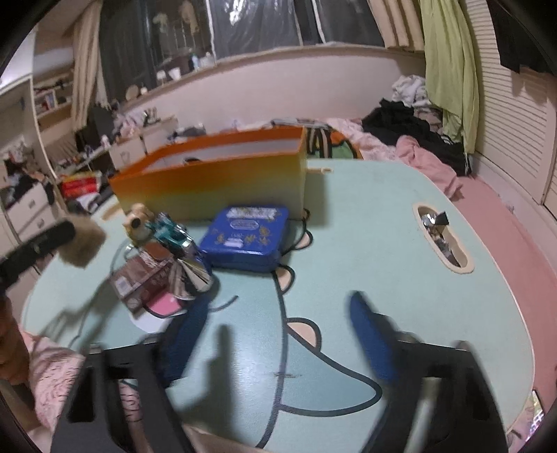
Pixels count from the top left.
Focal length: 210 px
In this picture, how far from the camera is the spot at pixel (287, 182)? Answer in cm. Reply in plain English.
From the viewpoint of this photo, the spot at pixel (287, 182) is 17.9 cm away.
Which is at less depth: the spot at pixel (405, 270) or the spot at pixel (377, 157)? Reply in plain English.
Comparing how far the spot at pixel (405, 270) and the spot at pixel (377, 157) are from the camera, the nearer is the spot at pixel (405, 270).
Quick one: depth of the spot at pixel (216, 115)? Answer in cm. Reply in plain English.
The spot at pixel (216, 115) sits 131.9 cm from the camera.
